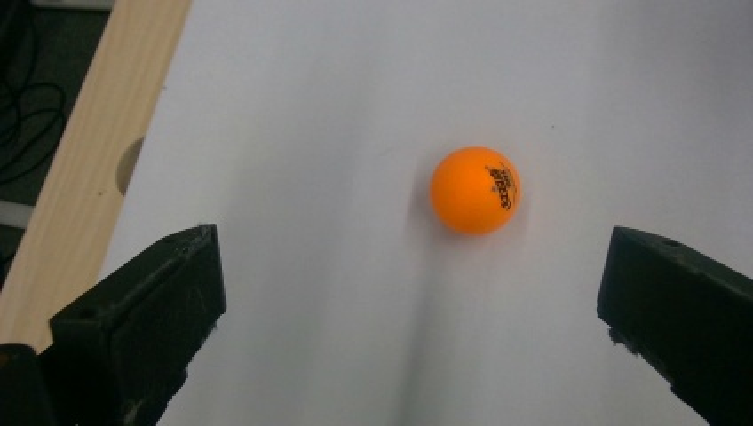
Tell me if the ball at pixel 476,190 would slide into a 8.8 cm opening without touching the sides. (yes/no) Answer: Yes
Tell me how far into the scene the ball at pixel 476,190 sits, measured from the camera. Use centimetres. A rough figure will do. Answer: 16 cm
